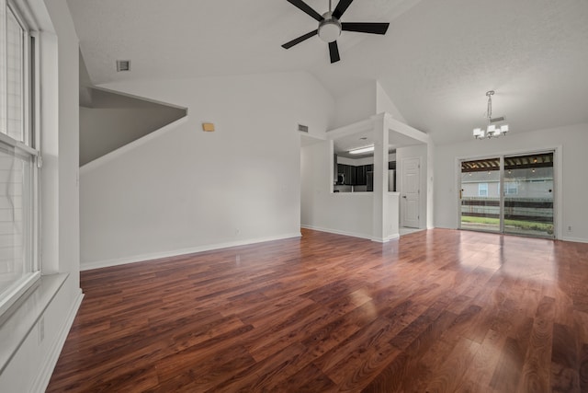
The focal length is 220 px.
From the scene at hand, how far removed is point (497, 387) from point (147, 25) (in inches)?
159

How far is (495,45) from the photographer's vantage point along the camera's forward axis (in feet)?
12.1

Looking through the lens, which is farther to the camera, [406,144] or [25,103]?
[406,144]

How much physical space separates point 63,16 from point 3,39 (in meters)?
0.76

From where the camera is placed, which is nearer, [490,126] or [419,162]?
[490,126]

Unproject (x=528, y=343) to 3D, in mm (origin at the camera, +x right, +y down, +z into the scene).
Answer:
(1577, 987, 1497)

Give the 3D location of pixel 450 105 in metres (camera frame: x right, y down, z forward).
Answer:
(3.59, -2.09, 5.11)

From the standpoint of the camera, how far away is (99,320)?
1.78m

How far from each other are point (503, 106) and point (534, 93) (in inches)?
19.5

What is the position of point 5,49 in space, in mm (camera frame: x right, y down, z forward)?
(-1617, -825, 1251)

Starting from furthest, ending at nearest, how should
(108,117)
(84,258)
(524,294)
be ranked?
(108,117) → (84,258) → (524,294)

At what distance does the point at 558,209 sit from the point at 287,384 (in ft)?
23.6

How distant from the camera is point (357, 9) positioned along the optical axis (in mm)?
3277

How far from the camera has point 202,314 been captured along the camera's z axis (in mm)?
1879

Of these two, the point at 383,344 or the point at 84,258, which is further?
the point at 84,258

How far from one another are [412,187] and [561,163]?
304 cm

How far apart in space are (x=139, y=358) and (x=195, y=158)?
3103 millimetres

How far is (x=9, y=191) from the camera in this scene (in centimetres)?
122

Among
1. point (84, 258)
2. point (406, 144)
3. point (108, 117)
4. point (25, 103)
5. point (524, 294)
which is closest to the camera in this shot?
point (25, 103)

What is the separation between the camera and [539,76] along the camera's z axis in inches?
158

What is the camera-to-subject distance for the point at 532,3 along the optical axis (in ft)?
10.2

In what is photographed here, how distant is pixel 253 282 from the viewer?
257 centimetres

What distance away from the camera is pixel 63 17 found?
1724 millimetres
